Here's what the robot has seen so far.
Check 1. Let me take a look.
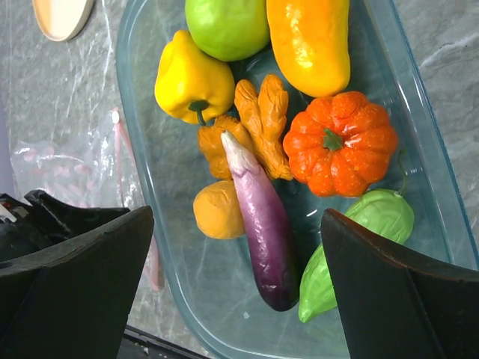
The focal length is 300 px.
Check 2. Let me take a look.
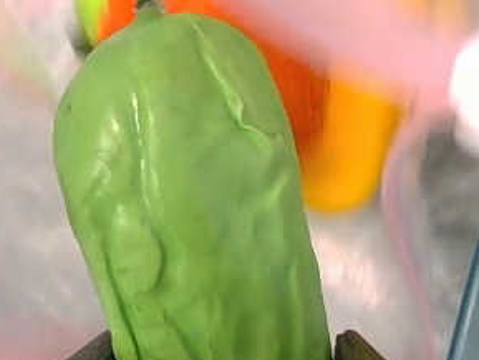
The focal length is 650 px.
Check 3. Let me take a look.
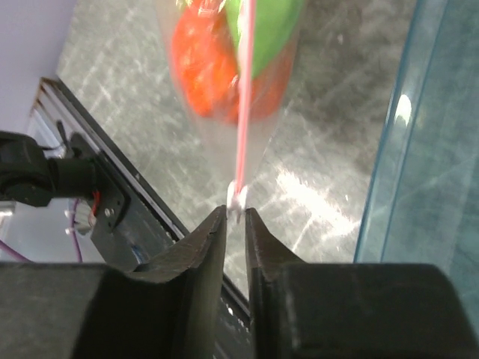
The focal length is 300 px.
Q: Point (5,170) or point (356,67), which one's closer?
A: point (356,67)
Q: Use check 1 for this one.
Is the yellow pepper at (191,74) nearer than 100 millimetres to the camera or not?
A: No
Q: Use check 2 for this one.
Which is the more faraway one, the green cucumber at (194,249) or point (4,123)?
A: point (4,123)
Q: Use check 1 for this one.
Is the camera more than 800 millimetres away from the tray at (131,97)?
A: No
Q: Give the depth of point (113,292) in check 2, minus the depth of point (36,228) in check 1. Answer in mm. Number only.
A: -178
